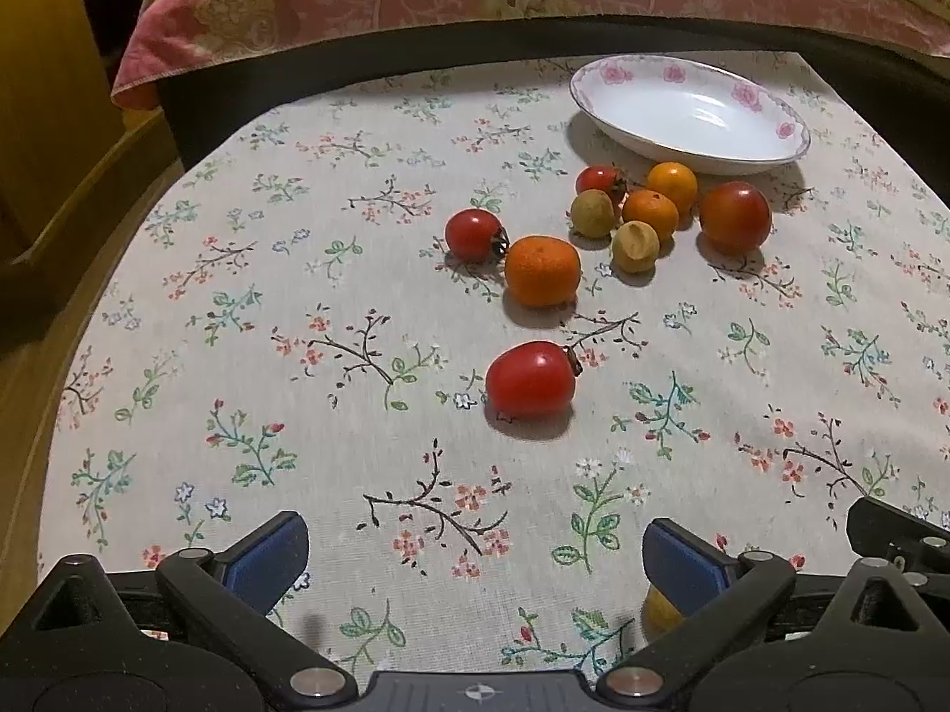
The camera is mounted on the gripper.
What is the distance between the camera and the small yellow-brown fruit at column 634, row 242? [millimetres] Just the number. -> 256
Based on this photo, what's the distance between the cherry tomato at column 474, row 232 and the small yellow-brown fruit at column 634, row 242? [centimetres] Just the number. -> 8.1
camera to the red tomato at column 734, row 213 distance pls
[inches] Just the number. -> 10.0
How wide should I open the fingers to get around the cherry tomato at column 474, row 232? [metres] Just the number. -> 0.029
